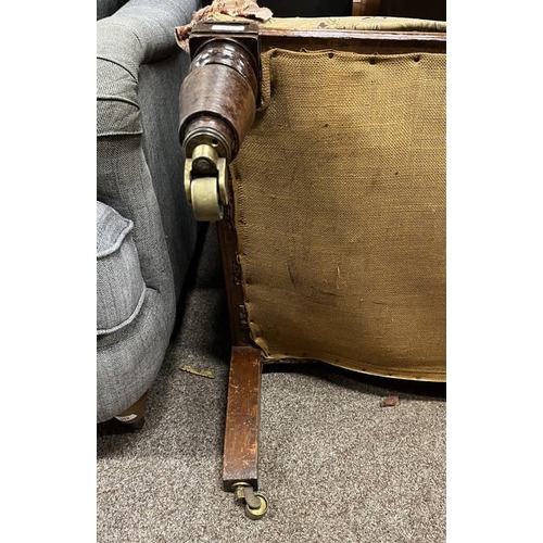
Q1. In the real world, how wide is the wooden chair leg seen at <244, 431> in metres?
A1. 0.05

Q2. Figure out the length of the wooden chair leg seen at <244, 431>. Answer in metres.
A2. 0.26

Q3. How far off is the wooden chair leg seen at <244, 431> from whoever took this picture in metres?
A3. 1.48

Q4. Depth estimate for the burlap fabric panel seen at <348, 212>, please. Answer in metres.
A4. 1.40

